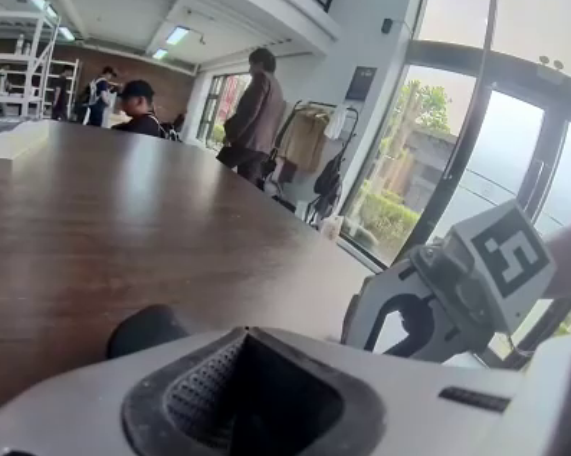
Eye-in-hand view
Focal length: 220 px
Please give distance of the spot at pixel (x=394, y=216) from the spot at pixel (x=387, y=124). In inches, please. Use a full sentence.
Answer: Measured point to point, the spot at pixel (x=394, y=216) and the spot at pixel (x=387, y=124) are 43.1in apart.
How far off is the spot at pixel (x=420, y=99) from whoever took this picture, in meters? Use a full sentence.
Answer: The camera sees the spot at pixel (x=420, y=99) at a depth of 2.180m.
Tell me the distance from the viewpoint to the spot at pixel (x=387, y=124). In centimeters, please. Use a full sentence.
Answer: From where the picture was taken, the spot at pixel (x=387, y=124) is about 240.0cm away.
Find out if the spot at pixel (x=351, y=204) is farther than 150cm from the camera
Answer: yes
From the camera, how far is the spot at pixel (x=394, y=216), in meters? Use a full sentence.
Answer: The spot at pixel (x=394, y=216) lies at roughly 2.534m from the camera.
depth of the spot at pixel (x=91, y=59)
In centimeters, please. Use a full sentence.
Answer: The estimated depth of the spot at pixel (x=91, y=59) from the camera is 324.8cm.
